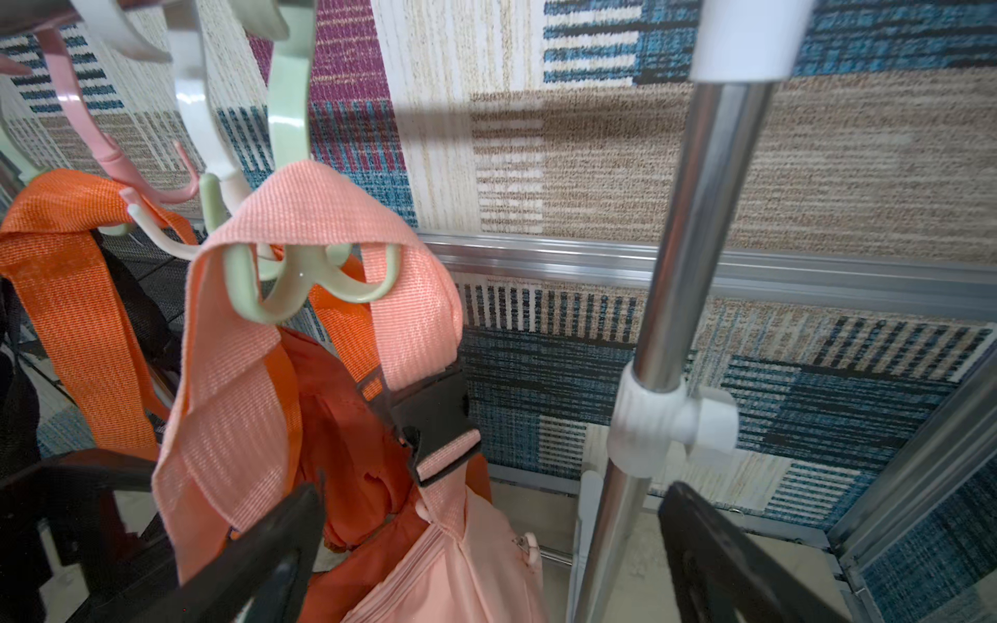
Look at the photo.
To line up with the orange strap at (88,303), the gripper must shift left.
